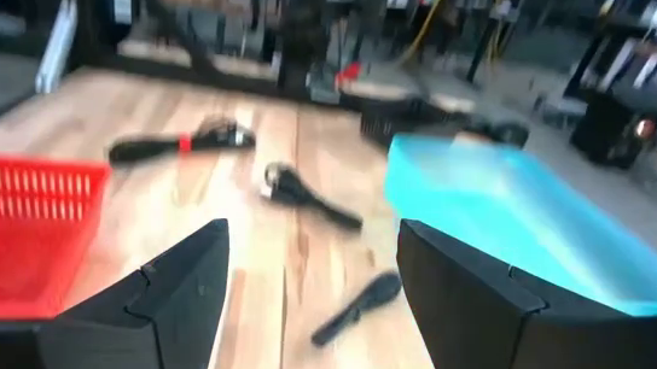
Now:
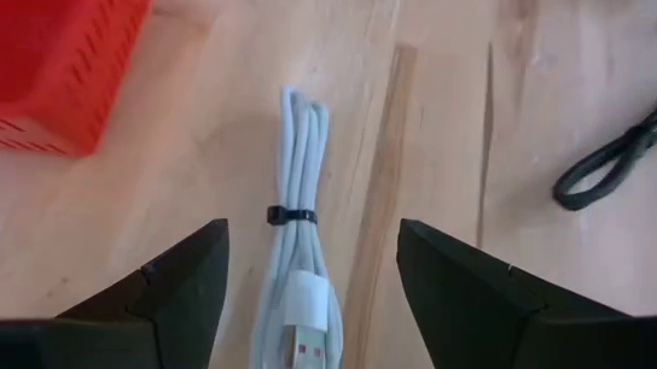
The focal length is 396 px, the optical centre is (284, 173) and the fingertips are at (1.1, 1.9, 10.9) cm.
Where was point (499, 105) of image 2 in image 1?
[290, 298]
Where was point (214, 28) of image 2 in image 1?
[124, 268]
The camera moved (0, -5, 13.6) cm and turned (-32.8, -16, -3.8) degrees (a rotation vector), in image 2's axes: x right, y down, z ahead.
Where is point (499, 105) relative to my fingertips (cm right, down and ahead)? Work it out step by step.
Match in image 1: (290, 298)
Lens distortion: small
Without the rotation = (290, 298) rotated by (32.8, 16, 3.8) degrees = (406, 68)
Parallax in x = 406 - 499 = -93 px
Pixels from centre = 406 - 284 = 122 px
Depth = (focal length * move right - pixels from centre * move ahead) / parallax = (396 * 0 - 122 * 13.6) / (-93) = (0 - 1659.2) / (-93) = -1659.2 / (-93) = 17.8 cm
Right of the camera = (x - centre x) * depth / focal length = (499 - 284) * 17.8 / 396 = 9.7 cm
Down from the camera = (y - centre y) * depth / focal length = (105 - 173) * 17.8 / 396 = -3.1 cm
Offset = (right, down, depth) - fingertips = (9.7, -3.1, 17.8) - (1.1, 1.9, 10.9) = (8.6, -5.0, 6.9) cm
Would closing now pinch that exact spot? no
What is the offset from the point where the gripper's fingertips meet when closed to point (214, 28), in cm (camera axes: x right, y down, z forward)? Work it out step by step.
Match in image 1: (124, 268)
Lens distortion: small
Without the rotation = (124, 268) rotated by (32.8, 16, 3.8) degrees = (244, 27)
Parallax in x = 244 - 214 = 30 px
Pixels from centre = 244 - 284 = -40 px
Depth = (focal length * move right - pixels from centre * move ahead) / parallax = (396 * 0 - (-40) * 13.6) / 30 = (0 - (-544)) / 30 = 544 / 30 = 18.1 cm
Right of the camera = (x - centre x) * depth / focal length = (214 - 284) * 18.1 / 396 = -3.2 cm
Down from the camera = (y - centre y) * depth / focal length = (28 - 173) * 18.1 / 396 = -6.6 cm
Offset = (right, down, depth) - fingertips = (-3.2, -6.6, 18.1) - (1.1, 1.9, 10.9) = (-4.3, -8.5, 7.2) cm
Would closing now pinch that exact spot? no
